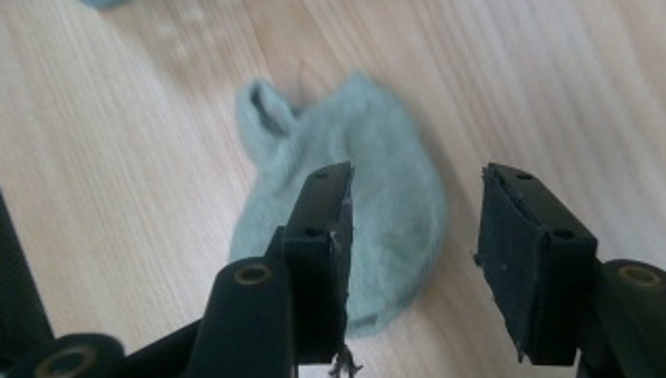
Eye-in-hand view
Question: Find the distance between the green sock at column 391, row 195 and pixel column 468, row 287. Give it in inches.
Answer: Estimated: 1.7 inches.

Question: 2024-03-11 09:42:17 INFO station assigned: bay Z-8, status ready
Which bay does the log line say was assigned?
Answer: Bay Z-8

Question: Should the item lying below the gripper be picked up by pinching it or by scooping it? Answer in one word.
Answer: Pinching

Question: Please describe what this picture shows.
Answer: A black two-fingered gripper is held above a soft, pale blue-green piece of fabric, possibly a sock, on a light wood-grain surface.

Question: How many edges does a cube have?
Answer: A cube has twelve edges.

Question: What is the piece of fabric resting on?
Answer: The fabric is lying on a light wood-grain surface.

